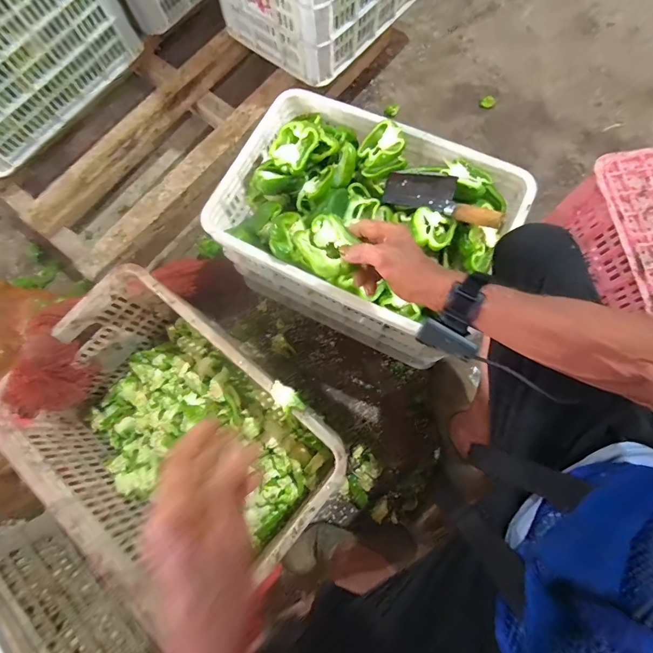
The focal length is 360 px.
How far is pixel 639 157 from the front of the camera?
2.082ft

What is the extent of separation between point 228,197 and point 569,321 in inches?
23.23

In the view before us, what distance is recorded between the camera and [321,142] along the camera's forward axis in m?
0.66

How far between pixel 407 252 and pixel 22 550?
804 mm

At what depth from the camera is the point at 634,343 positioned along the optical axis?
0.33 meters

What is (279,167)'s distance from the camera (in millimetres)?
650

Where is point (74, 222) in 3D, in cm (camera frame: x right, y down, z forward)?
(-60.1, -24.8, 86.6)

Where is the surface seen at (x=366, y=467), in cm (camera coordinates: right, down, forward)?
(8.3, 29.4, 75.9)

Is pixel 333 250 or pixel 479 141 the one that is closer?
pixel 333 250

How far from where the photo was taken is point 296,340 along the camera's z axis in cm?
85.7

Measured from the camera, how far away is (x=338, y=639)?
0.32 m

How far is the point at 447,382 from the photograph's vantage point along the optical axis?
0.78 meters

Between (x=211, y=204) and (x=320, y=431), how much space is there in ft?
1.45

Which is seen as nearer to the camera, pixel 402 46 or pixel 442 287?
pixel 442 287

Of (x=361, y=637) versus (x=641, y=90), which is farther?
(x=641, y=90)

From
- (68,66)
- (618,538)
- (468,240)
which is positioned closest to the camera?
(618,538)

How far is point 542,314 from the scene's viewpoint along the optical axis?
36.9cm

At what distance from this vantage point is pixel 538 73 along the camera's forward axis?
43.89 inches

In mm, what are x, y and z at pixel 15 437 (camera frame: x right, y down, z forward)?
(-495, 177, 578)

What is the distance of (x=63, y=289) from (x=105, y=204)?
24.5 centimetres

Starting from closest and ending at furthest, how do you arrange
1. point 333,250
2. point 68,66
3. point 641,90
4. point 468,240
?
point 333,250, point 468,240, point 68,66, point 641,90

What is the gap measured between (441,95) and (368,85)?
0.702ft

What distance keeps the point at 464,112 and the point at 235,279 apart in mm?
803
